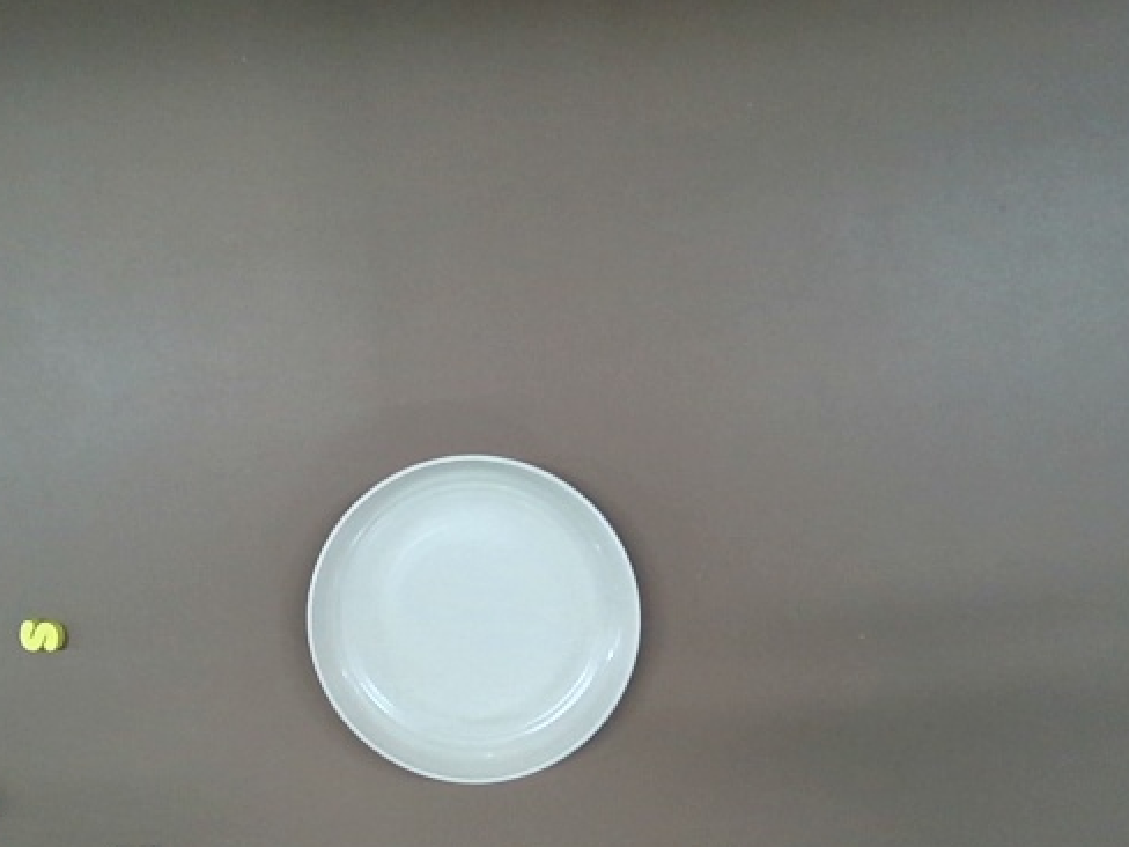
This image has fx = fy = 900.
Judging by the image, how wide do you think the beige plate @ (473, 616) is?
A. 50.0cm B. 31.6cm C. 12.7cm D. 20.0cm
D
